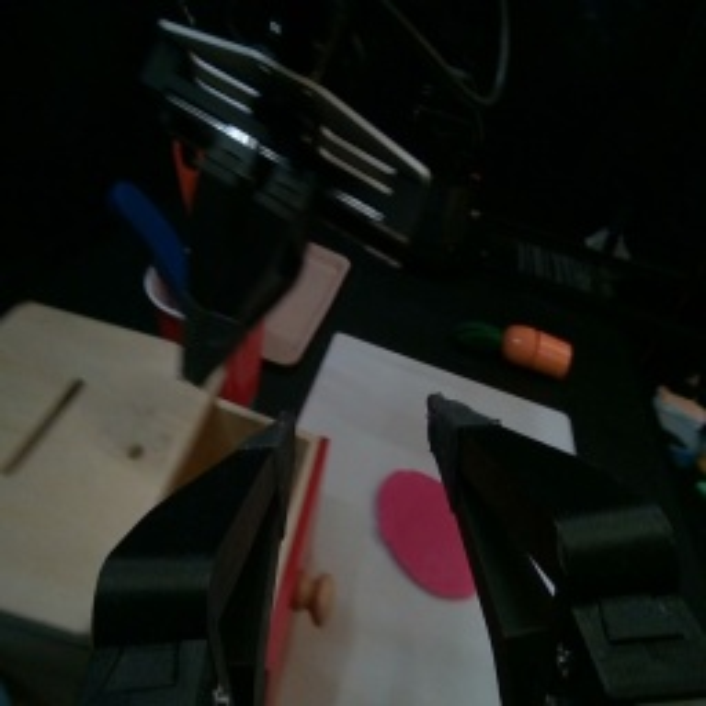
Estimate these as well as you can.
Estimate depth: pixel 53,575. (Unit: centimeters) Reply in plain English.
Estimated at 19.1 cm.
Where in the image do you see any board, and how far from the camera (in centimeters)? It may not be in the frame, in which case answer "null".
415,415, 43.6 cm
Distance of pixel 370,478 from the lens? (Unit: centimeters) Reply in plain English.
Maybe 37.8 cm.
